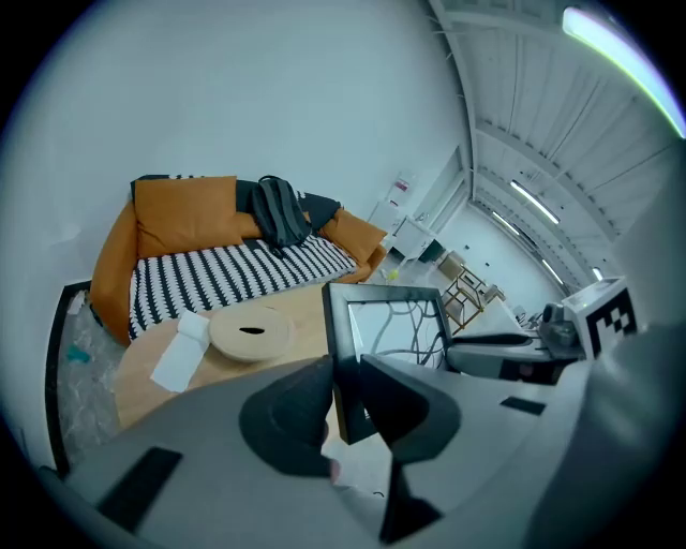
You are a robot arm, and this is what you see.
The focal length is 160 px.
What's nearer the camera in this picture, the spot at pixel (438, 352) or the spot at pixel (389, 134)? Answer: the spot at pixel (438, 352)
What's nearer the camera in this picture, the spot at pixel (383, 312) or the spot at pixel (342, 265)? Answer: the spot at pixel (383, 312)
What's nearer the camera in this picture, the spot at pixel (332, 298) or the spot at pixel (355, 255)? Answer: the spot at pixel (332, 298)
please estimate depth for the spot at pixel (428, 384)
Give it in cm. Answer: 5.7 centimetres
